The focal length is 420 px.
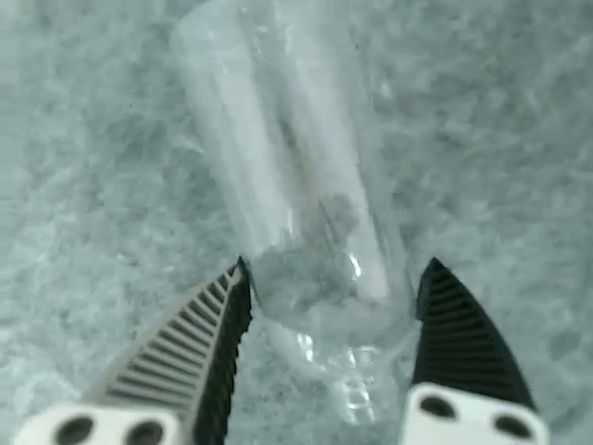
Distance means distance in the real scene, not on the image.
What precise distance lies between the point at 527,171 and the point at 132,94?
0.418 feet

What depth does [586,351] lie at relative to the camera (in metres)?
0.15

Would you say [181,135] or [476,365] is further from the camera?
[181,135]

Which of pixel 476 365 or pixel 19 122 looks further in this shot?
pixel 19 122

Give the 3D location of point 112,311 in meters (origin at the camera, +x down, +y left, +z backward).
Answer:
(0.033, 0.063, -0.151)

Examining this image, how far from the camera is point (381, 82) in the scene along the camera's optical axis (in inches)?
5.18

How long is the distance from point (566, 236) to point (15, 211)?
184 mm

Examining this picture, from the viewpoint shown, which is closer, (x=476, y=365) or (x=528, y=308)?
(x=476, y=365)

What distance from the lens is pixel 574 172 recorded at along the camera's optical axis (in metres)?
0.13

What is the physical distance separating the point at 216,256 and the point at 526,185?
0.10 m

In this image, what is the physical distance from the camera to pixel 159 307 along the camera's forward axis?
150mm

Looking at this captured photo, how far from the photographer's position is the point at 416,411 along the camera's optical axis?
83 millimetres

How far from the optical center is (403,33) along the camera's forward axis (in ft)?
0.42

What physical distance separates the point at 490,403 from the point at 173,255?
103mm

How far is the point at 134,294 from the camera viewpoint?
14.9 cm

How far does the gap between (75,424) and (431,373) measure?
75 mm

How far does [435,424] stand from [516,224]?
0.271 feet

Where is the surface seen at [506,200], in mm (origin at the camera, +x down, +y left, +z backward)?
(-6, -70, -136)

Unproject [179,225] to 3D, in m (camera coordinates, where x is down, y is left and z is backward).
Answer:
(0.002, 0.037, -0.142)

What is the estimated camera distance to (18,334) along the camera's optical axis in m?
0.15

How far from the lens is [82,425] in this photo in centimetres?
8.2
